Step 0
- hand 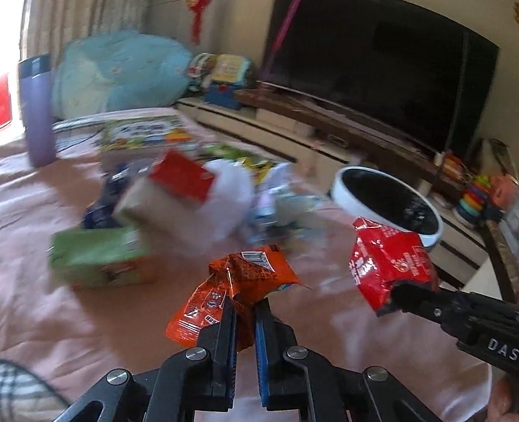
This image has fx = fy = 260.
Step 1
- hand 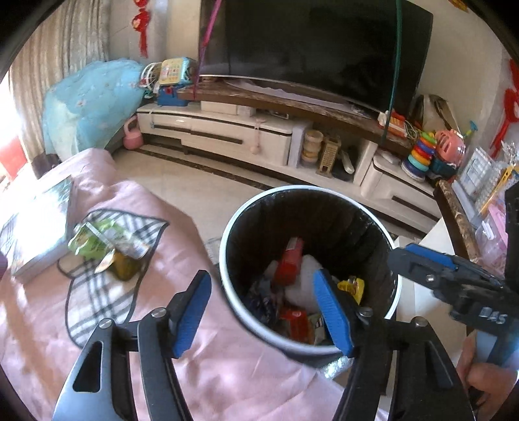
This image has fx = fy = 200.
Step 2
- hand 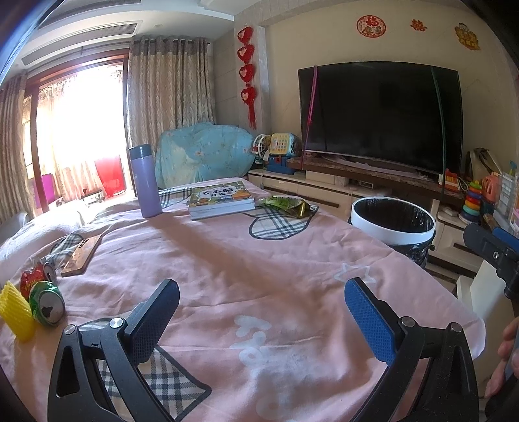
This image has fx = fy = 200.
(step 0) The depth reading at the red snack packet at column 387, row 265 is 16.8 cm.
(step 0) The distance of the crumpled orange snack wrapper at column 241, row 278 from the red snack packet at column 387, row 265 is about 11.4 cm.
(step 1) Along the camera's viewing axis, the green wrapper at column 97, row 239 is 17.0 cm out.
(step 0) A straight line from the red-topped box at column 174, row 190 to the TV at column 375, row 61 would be 133.5 cm long.
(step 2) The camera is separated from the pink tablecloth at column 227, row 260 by 30.5 cm.
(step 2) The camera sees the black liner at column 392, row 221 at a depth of 44.6 cm.
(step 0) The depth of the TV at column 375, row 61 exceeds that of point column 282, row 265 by 94.1 cm.
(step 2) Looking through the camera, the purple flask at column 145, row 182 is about 45.4 cm away.
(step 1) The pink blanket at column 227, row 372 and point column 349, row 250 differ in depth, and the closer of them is the pink blanket at column 227, row 372.
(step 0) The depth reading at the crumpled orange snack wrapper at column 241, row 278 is 11.6 cm.
